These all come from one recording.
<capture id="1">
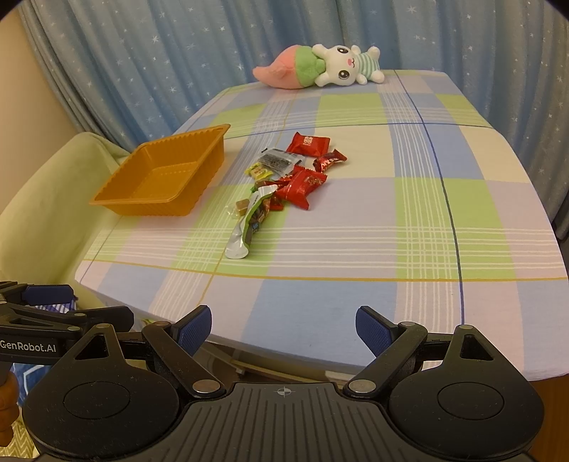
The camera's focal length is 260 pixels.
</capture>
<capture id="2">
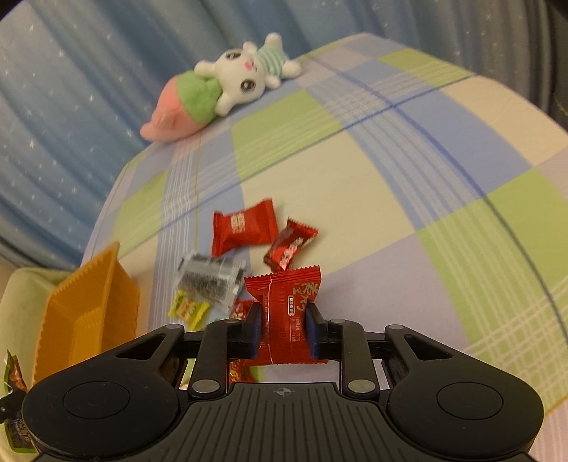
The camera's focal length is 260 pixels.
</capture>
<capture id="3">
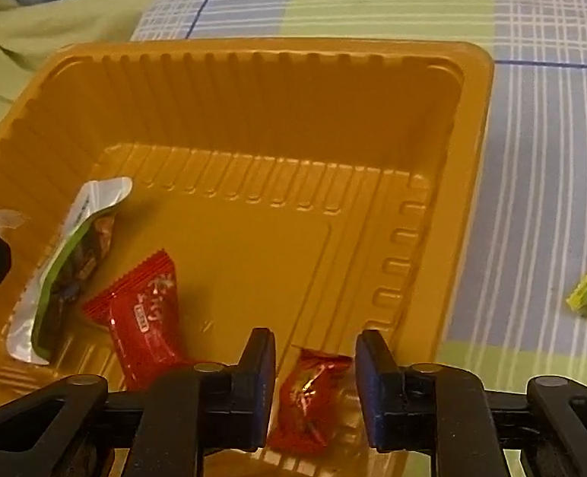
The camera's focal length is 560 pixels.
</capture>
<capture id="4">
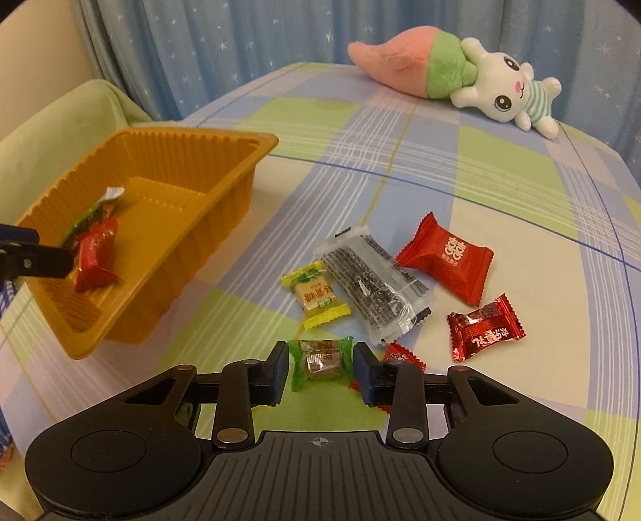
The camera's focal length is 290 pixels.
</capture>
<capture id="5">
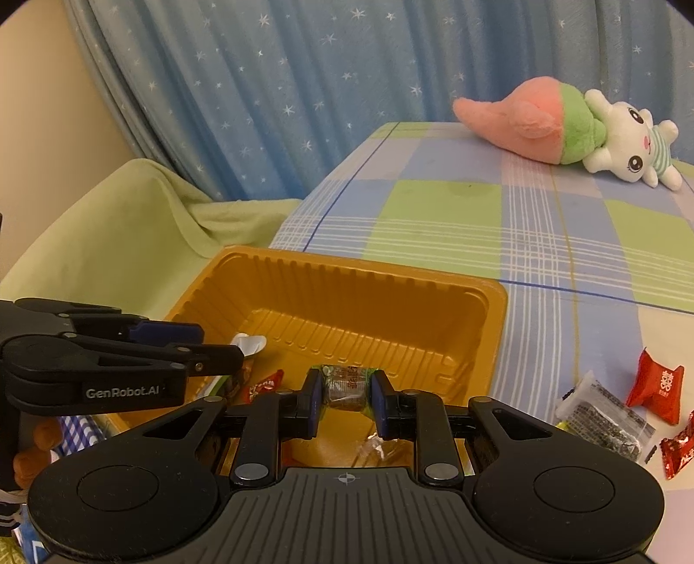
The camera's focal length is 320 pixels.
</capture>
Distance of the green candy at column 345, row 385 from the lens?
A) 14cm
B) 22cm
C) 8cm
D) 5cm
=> A
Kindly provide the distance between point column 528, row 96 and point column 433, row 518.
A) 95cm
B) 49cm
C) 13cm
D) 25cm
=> B
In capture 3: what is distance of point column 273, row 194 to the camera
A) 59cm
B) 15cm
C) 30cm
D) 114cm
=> C
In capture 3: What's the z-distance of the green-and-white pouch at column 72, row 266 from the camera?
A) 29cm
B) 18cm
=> A
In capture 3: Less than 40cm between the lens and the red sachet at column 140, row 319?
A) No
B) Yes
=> B
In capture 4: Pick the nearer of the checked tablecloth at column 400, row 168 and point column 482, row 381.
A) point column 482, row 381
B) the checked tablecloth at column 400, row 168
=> A
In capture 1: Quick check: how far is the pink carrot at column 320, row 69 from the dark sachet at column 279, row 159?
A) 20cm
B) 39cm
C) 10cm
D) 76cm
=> B
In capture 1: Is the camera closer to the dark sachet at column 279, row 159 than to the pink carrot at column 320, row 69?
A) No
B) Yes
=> B
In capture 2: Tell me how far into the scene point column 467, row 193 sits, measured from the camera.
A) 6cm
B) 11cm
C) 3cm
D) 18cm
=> D
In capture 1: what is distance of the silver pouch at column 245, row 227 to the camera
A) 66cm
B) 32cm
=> B
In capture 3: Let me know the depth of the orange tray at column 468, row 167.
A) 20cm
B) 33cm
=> A
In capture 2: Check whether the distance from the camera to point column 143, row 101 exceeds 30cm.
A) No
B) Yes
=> B
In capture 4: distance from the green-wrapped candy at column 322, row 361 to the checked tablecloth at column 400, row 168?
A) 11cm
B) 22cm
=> B
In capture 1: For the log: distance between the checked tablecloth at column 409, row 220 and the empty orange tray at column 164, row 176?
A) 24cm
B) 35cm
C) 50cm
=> C
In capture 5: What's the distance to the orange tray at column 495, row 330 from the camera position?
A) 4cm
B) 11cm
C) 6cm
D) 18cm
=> D
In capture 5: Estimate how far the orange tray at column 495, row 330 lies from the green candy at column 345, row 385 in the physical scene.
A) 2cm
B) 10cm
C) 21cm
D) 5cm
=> B
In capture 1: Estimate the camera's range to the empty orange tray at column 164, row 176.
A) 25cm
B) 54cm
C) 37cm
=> B
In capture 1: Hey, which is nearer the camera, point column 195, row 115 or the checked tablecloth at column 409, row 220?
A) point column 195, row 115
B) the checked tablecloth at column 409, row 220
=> B
